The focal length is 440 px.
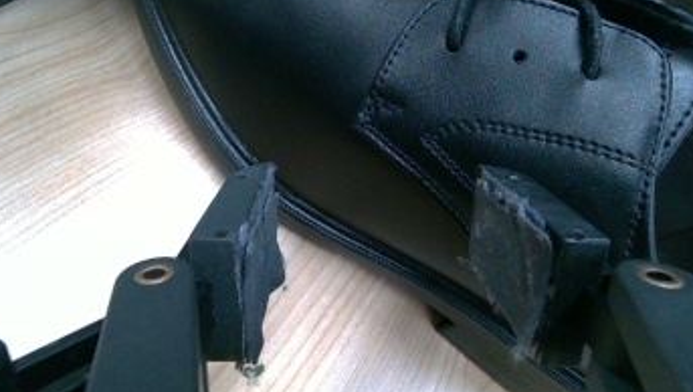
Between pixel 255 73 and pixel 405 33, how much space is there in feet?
0.180

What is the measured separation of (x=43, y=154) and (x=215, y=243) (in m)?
0.108

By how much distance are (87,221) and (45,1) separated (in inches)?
3.61

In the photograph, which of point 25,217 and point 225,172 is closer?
point 25,217

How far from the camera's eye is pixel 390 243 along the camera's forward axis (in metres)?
0.149

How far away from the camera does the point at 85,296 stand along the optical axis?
5.21 inches

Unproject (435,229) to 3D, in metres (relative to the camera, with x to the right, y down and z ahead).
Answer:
(0.024, 0.009, 0.121)

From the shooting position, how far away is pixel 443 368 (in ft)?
0.554

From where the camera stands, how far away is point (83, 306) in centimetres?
13.1

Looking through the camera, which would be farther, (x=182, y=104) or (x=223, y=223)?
(x=182, y=104)

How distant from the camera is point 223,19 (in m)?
0.143

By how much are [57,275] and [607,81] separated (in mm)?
157

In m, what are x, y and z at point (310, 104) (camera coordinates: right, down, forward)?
(-0.011, -0.027, 0.127)

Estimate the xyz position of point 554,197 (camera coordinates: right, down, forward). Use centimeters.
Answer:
(4.1, 0.0, 8.8)

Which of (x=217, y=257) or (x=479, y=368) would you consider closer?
(x=217, y=257)

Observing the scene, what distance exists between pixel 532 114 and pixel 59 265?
5.52 inches

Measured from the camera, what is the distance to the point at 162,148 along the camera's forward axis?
0.521ft

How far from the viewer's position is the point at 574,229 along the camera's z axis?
7.5cm

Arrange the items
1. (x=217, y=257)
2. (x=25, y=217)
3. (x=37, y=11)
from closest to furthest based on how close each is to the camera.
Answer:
(x=217, y=257) → (x=25, y=217) → (x=37, y=11)

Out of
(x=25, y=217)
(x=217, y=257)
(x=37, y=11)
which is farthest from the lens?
(x=37, y=11)

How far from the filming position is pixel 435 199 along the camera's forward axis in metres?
0.111

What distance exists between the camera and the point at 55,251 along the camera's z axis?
0.134 m

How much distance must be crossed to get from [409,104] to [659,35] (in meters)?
0.057
